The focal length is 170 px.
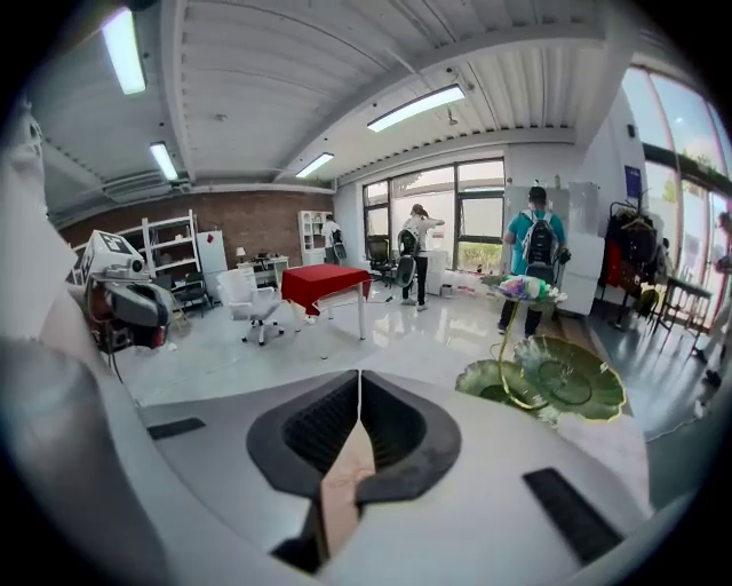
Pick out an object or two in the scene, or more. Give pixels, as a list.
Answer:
- dish stand [572,382]

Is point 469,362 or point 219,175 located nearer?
point 469,362

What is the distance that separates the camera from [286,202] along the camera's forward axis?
4.196 metres

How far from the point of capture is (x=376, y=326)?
218.4 centimetres

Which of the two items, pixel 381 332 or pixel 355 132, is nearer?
pixel 381 332

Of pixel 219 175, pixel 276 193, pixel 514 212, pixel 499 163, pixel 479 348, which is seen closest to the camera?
pixel 479 348

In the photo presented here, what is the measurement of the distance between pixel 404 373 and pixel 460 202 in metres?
3.591

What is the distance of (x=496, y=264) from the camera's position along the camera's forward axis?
2.668 m

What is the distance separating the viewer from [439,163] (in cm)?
283.3

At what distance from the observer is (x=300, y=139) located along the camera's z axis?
2318 millimetres

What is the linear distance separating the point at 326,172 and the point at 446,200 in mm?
3098

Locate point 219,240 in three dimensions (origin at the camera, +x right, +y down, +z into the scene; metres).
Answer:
(-2.960, -0.981, 2.909)

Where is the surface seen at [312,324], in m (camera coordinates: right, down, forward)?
(-0.679, 0.494, 2.293)

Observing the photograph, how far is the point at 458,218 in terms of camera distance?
299.5 centimetres

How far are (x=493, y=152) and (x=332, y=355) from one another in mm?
3881

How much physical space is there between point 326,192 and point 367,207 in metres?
1.349

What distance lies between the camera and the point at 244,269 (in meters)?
3.407

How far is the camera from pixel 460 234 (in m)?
3.083
